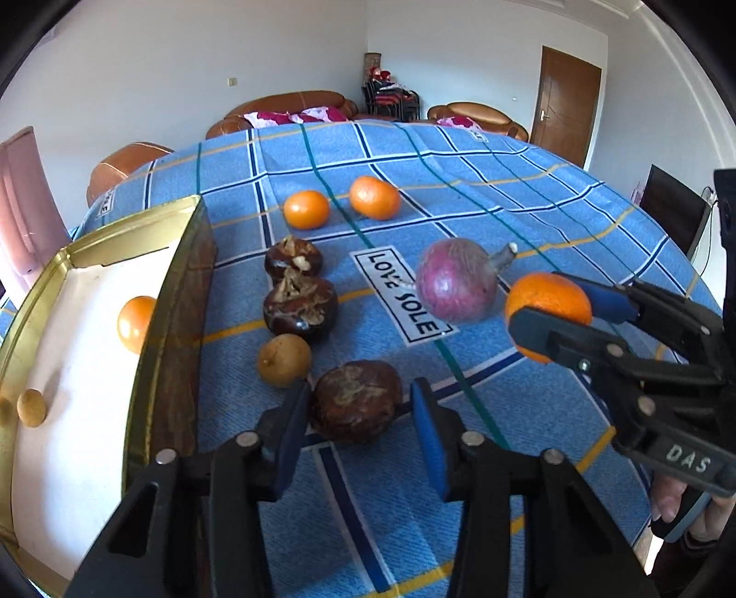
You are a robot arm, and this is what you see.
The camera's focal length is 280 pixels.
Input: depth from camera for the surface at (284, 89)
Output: About 227.9cm
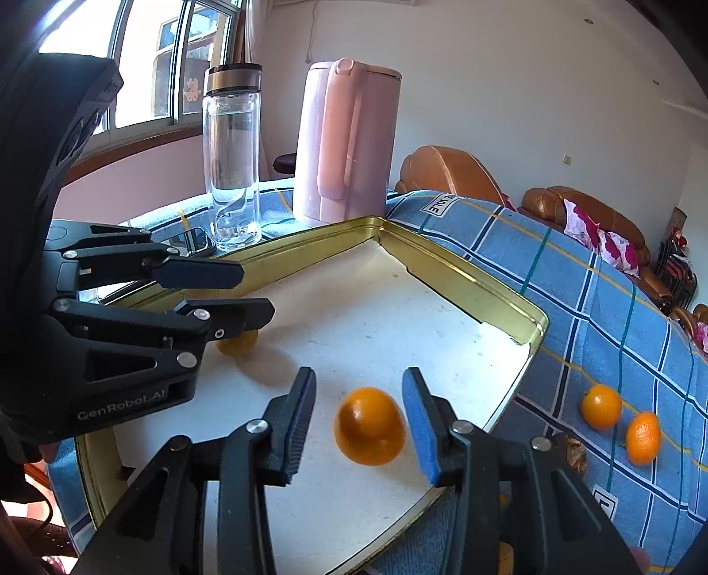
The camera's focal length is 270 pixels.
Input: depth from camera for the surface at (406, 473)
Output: About 12.0cm
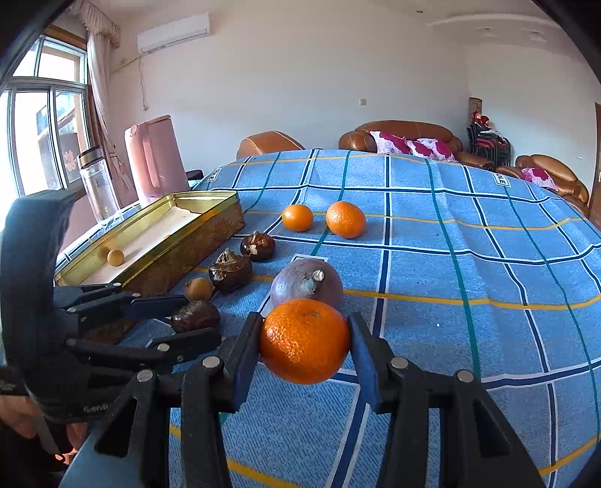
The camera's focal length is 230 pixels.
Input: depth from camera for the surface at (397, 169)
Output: About 35.3cm
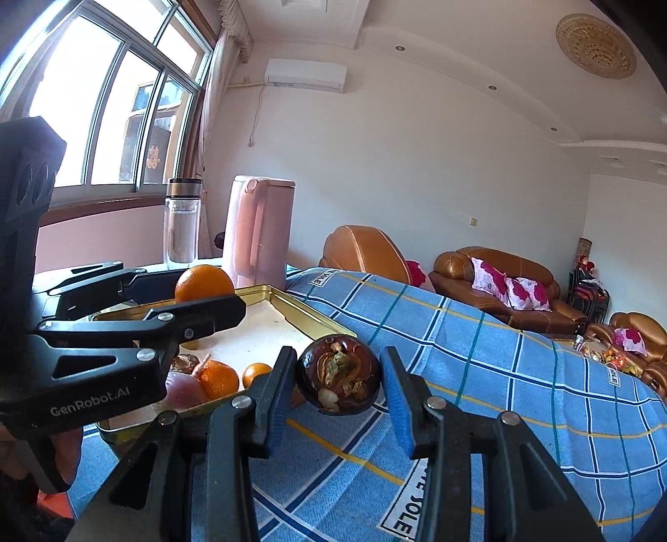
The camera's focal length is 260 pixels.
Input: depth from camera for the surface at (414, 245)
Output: About 261.4cm
